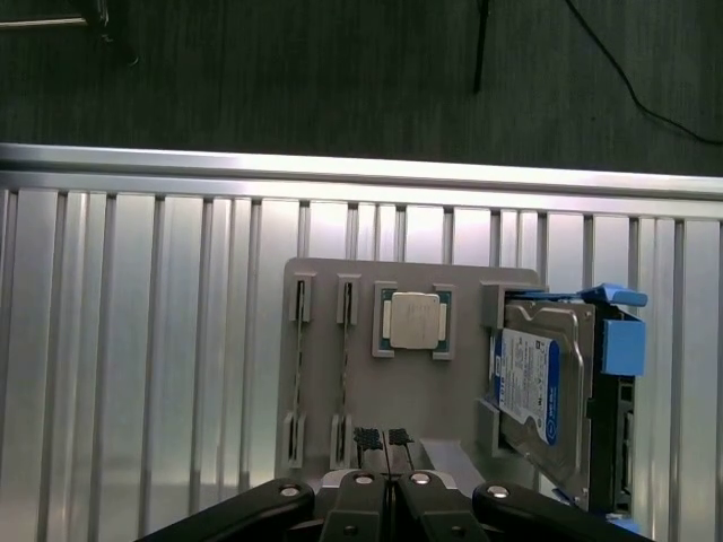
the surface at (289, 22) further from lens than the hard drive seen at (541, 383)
yes
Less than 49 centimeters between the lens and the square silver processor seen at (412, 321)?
yes
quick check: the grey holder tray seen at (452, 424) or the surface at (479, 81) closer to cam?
the grey holder tray seen at (452, 424)
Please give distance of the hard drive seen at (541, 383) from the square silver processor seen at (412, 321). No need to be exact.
roughly 11 centimeters
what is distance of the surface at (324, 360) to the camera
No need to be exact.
roughly 36 centimeters
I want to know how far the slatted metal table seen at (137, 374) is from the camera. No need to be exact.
roughly 36 centimeters
